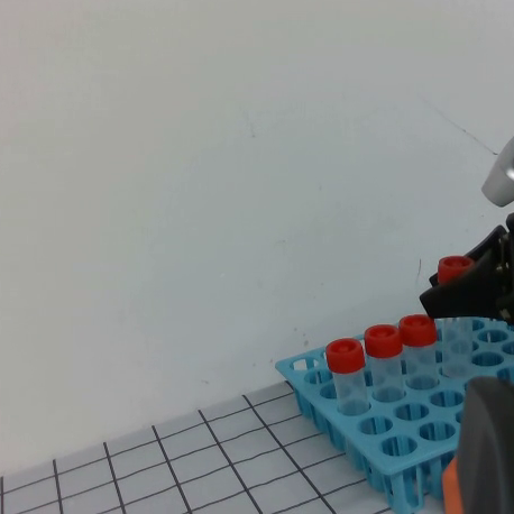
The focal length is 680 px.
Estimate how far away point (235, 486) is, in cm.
53.6
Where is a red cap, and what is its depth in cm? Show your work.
Pixel: (346, 354)
Edge pixels: (326, 358), (364, 353)
Size in pixels = sqrt((364 - 326)^2 + (358 - 353)^2) = 38 px
Real size ≈ 2.8 cm
Distance = focal length * real size / size in pixels = 680 * 2.8 / 38 = 50.1 cm
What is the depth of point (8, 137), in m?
0.540
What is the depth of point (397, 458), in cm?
44.8
